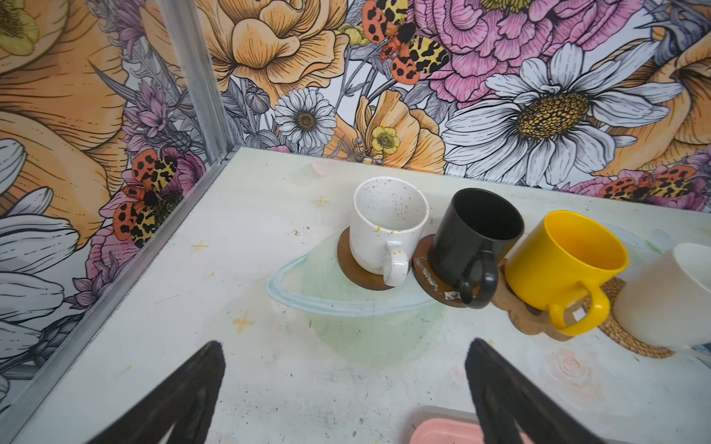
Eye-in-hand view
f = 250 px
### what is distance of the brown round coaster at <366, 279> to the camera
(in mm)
330 millimetres

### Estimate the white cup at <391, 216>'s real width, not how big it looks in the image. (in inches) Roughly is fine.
3 inches

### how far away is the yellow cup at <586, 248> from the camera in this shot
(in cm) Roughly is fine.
31 centimetres

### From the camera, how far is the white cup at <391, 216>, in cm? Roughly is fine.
36 centimetres

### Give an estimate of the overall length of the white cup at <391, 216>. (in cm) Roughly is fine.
12 centimetres

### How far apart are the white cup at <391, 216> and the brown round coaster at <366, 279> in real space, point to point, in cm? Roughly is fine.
9 centimetres

